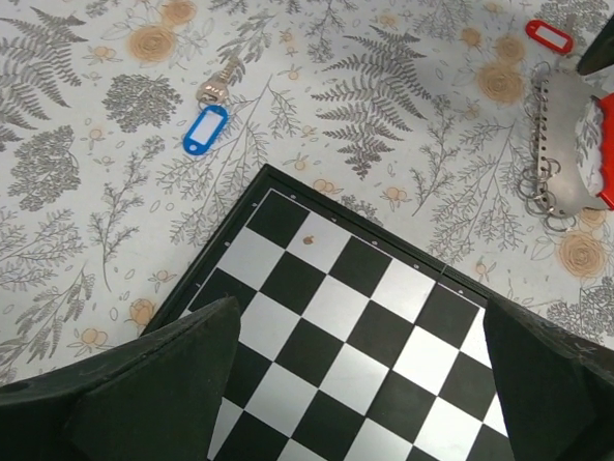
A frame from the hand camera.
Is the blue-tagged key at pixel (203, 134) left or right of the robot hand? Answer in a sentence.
Relative to my fingers, the blue-tagged key at pixel (203, 134) is on my left.

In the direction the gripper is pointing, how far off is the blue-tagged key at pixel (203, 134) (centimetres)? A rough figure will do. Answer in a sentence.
The fingertips would come level with the blue-tagged key at pixel (203, 134) after a forward move of 23 cm.

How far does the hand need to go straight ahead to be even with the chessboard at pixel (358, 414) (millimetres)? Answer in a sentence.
Moving straight along its axis, the tool tip reaches the level of the chessboard at pixel (358, 414) after 26 mm.

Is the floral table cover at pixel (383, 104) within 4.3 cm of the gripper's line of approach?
No.

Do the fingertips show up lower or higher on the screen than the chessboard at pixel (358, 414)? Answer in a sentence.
In the image, the fingertips appear higher than the chessboard at pixel (358, 414).

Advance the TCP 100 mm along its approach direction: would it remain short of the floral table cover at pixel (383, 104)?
Yes.

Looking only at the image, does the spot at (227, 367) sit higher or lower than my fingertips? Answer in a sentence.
The spot at (227, 367) is lower in the image.

